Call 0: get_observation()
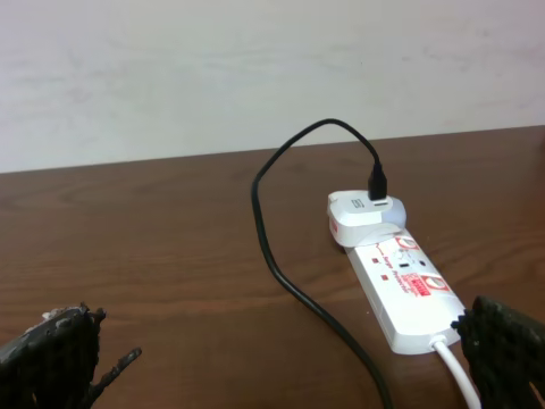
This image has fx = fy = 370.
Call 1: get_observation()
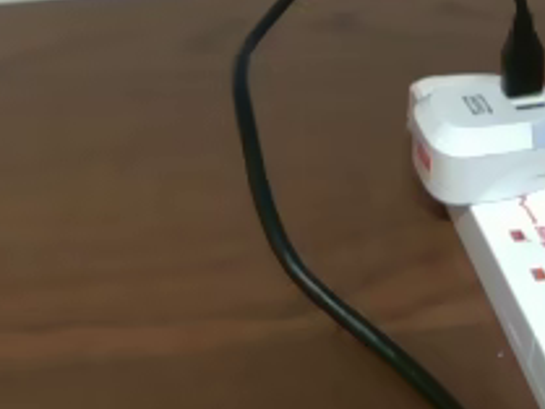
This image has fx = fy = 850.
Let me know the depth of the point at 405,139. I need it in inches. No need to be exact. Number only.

17

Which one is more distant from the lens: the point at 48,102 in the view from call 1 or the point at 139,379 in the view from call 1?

point at 48,102 in the view from call 1

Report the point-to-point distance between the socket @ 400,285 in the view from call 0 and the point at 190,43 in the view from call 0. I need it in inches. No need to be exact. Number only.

17

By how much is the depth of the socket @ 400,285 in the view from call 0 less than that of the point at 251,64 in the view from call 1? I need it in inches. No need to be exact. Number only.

8

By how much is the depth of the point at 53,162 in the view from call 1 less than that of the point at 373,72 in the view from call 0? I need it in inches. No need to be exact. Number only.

6

